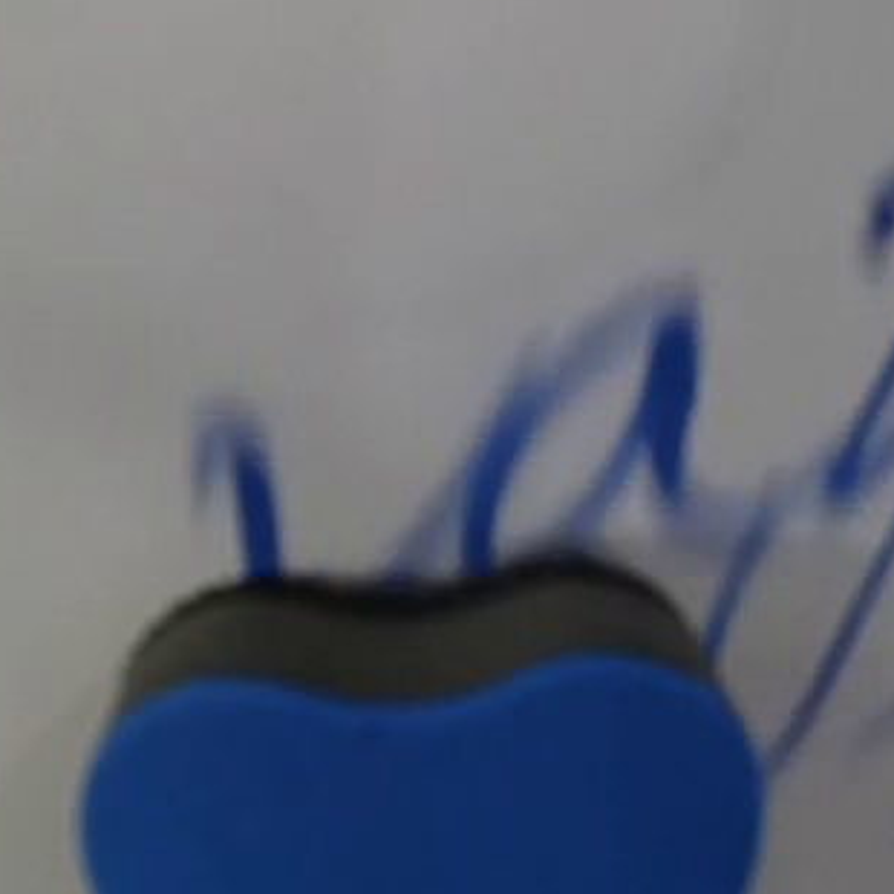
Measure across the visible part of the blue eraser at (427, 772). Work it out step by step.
Real size ≈ 3.7 cm
Endpoints: (90, 772), (757, 772)
Size in pixels = 757 - 90 = 667 px
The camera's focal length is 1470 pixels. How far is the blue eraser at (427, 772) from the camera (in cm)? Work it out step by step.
Distance = focal length * real size / size in pixels = 1470 * 3.7 / 667 = 8.2 cm
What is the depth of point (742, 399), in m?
0.095
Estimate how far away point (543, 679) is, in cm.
7.7
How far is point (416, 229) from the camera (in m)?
0.089
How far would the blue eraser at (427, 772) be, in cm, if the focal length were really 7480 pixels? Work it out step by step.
Distance = focal length * real size / size in pixels = 7480 * 3.7 / 667 = 41.5 cm
